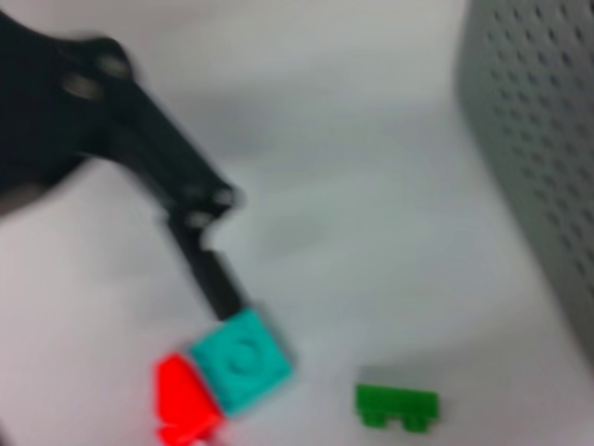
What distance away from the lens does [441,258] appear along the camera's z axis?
0.819ft

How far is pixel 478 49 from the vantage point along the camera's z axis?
241 mm

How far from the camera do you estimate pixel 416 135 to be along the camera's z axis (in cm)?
27.7

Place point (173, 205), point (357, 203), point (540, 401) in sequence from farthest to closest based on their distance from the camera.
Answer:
point (357, 203), point (540, 401), point (173, 205)

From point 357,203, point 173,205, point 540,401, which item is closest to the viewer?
point 173,205

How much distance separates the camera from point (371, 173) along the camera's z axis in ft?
0.884

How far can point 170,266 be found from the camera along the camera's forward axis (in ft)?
0.835

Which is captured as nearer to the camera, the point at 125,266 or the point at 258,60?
the point at 125,266

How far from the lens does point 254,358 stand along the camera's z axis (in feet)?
0.741

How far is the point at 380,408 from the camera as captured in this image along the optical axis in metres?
0.213

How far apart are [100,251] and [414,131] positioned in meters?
0.160

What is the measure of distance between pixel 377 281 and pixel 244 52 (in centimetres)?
14.6

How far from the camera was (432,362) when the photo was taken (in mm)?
231

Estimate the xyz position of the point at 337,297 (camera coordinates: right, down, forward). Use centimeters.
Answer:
(1.5, 3.1, 24.5)

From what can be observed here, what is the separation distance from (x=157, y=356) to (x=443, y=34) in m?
0.218

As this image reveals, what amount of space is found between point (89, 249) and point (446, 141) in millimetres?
177

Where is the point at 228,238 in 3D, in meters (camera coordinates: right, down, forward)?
(-0.034, 0.006, 0.259)

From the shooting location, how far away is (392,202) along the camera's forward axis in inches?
10.33

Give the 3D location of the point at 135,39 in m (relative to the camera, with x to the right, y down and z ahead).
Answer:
(-0.091, -0.102, 0.311)

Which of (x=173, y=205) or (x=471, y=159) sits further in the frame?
(x=471, y=159)

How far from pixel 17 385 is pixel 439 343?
0.177 m

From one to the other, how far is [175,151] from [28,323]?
0.455ft

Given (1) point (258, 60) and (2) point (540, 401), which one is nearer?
(2) point (540, 401)
